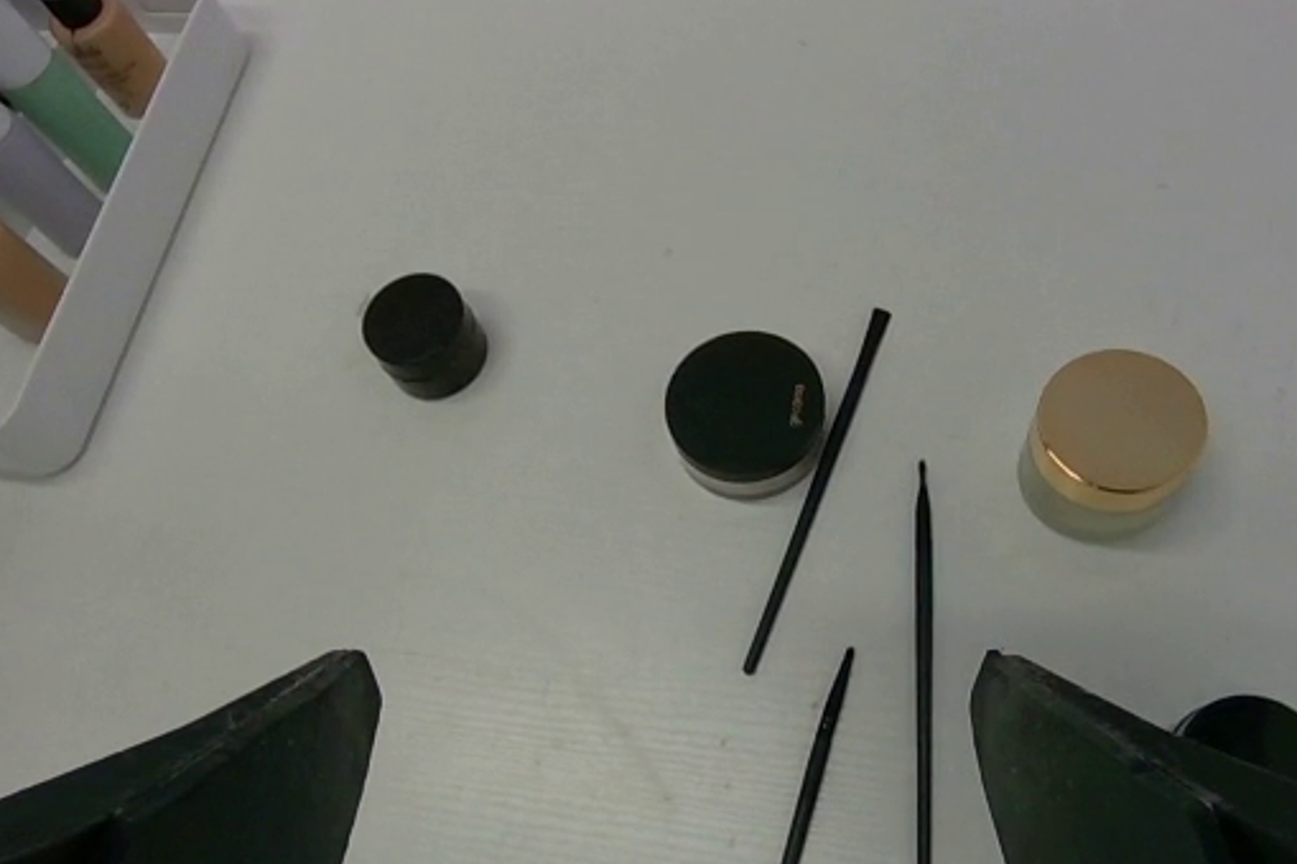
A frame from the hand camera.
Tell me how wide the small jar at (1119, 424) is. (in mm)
Approximately 53 millimeters

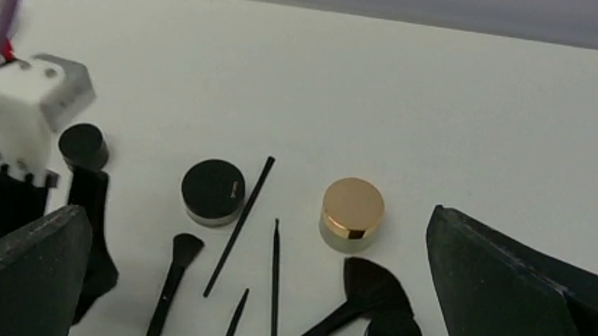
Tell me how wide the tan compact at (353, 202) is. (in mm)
Approximately 52 millimeters

